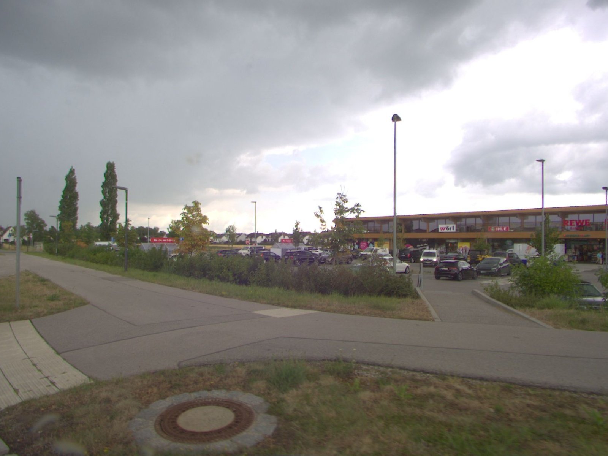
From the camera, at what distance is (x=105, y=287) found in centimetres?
1131

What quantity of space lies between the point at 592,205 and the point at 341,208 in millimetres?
58417

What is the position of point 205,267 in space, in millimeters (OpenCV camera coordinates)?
(-4776, 1837, 17813)

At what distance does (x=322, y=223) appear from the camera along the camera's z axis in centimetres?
1525

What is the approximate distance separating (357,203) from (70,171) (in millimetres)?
71544

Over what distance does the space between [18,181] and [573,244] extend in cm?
6747

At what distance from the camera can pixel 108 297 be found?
29.9ft

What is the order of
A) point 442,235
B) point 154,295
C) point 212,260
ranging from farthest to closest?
point 442,235 > point 212,260 > point 154,295

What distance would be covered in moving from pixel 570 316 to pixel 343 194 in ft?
31.3

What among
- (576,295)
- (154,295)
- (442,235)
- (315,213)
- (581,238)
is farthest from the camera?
(442,235)

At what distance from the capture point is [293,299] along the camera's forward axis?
9.13 metres

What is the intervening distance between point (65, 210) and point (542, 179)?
74.1m

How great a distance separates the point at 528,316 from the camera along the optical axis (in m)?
7.81

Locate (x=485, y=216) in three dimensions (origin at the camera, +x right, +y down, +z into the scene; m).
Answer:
(32.76, -2.02, 69.79)

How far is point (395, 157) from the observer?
57.9 feet

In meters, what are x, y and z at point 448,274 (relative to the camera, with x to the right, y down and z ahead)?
(10.28, 3.22, 27.26)

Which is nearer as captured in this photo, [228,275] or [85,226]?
[228,275]

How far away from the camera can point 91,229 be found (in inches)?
1836

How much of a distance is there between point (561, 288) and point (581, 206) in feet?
190

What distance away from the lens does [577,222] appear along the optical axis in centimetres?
5347

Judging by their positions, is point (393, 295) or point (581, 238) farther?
point (581, 238)

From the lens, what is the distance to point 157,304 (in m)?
8.32

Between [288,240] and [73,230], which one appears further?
[73,230]
